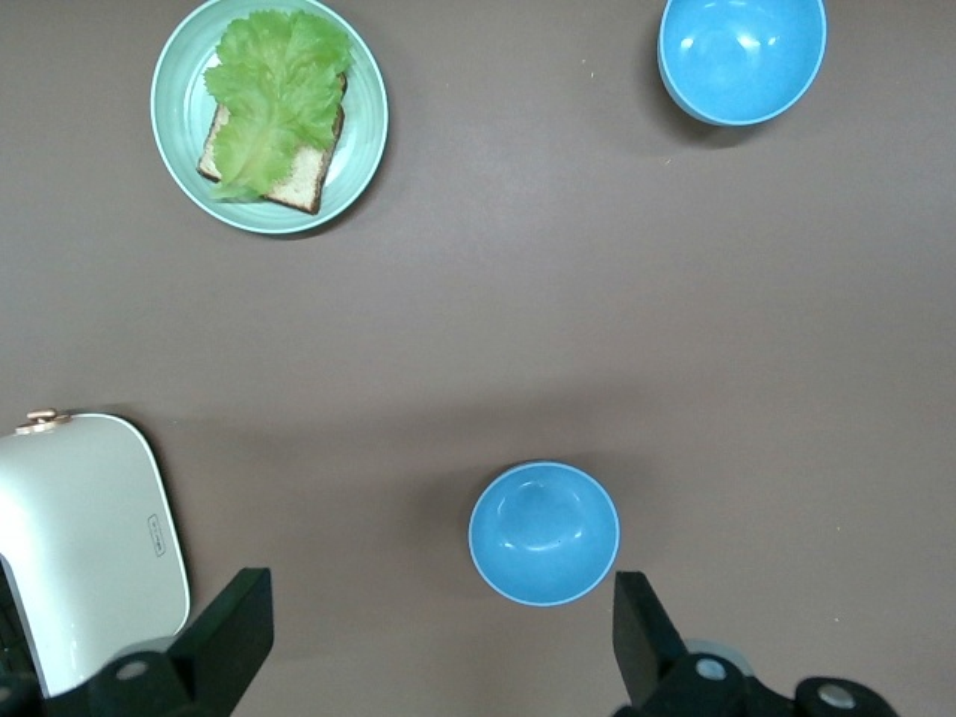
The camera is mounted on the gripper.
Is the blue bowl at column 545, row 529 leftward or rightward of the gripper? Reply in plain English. The answer is right.
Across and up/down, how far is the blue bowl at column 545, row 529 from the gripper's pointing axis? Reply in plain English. Go 7.1 cm to the right and 13.1 cm down.
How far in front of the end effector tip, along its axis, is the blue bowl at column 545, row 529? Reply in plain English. I'd say 38.6 cm.
